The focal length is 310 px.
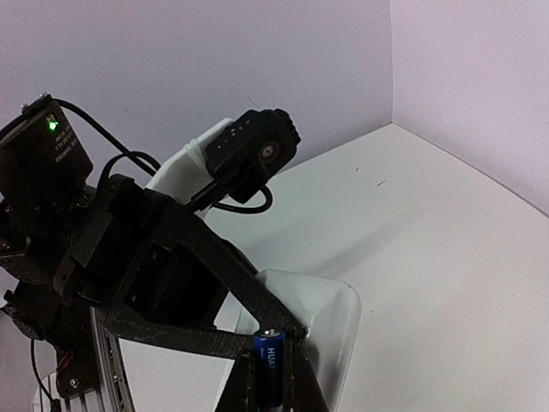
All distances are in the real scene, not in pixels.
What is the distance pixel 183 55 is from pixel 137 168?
0.21 meters

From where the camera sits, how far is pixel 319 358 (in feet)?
0.34

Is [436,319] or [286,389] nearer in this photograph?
[286,389]

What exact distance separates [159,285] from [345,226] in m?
0.39

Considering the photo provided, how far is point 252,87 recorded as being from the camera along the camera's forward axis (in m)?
0.54

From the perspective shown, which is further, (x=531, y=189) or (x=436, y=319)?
(x=531, y=189)

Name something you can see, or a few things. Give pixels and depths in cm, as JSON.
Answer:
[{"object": "blue battery", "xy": [270, 363], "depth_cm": 8.5}]

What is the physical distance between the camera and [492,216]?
43.2 centimetres

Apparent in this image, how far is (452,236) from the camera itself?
422mm

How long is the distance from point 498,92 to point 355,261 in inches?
16.66

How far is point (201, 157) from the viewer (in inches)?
6.58

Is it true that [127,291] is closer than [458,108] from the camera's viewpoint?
Yes

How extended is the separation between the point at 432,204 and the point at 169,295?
477 millimetres

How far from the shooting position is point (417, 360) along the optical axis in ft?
0.99

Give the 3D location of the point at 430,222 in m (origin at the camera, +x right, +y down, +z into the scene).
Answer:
(0.253, 0.027, 0.452)

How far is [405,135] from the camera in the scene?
650 millimetres

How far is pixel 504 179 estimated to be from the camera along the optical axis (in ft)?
1.66

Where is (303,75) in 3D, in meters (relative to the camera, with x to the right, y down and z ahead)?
(0.059, -0.262, 0.578)
